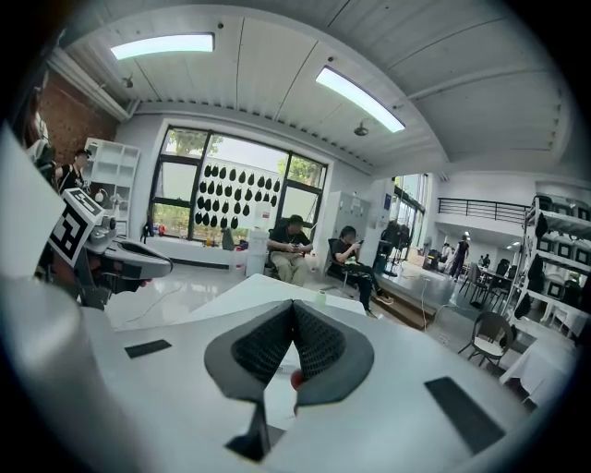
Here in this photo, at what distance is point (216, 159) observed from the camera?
2.300 meters

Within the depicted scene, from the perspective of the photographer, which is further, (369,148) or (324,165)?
(324,165)

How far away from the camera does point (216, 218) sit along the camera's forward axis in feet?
8.157

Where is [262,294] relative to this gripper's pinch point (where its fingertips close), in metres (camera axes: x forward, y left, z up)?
(0.580, 0.169, -0.273)

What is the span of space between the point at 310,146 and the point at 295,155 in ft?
1.345

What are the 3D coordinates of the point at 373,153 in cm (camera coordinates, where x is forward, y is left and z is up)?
(254.2, -166.8, 169.9)

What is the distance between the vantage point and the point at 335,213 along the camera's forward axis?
2.597 m

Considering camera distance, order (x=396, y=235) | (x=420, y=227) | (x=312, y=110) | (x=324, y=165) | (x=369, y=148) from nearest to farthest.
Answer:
(x=312, y=110) → (x=369, y=148) → (x=324, y=165) → (x=396, y=235) → (x=420, y=227)

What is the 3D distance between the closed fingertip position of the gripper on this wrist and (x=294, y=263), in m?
1.933

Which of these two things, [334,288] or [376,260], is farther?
[376,260]

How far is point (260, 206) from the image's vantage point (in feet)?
7.359

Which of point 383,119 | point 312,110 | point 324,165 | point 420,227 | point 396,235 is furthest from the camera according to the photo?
point 420,227

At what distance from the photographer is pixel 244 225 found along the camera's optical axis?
8.863ft

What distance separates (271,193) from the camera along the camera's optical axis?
9.148ft

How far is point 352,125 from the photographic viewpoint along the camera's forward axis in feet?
6.146

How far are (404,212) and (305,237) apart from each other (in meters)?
4.182

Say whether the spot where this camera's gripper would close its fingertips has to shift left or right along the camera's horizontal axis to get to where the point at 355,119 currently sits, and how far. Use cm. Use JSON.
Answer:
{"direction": "right", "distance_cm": 93.5}

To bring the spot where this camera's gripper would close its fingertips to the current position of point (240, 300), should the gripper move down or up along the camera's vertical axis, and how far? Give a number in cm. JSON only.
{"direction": "down", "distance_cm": 26.7}

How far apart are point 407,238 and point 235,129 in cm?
538.3

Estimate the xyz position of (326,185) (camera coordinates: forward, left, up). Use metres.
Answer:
(3.041, -0.689, 1.079)

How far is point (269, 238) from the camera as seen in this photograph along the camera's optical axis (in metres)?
2.069

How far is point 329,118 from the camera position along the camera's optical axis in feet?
6.074

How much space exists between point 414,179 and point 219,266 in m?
6.602

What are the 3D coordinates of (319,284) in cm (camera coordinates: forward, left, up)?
(252.8, -43.3, -98.0)

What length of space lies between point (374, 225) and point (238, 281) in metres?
3.575

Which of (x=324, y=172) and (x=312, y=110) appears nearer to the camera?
(x=312, y=110)

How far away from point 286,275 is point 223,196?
75.16 inches
